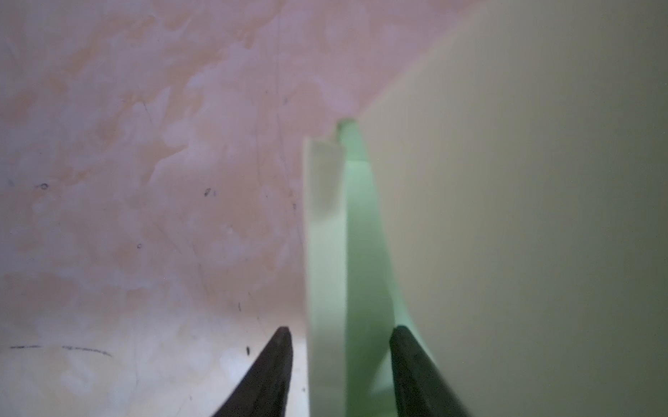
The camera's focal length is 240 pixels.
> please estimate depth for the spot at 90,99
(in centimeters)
The estimated depth of the spot at 90,99 from the camera is 12.1 cm.
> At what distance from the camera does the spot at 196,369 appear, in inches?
The spot at 196,369 is at a depth of 5.0 in.
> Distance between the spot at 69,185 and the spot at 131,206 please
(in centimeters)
The distance of the spot at 69,185 from the spot at 131,206 is about 3.0 cm.
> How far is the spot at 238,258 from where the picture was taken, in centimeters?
The distance between the lens and the spot at 238,258 is 12.5 cm.
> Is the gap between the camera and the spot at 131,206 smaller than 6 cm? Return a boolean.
False
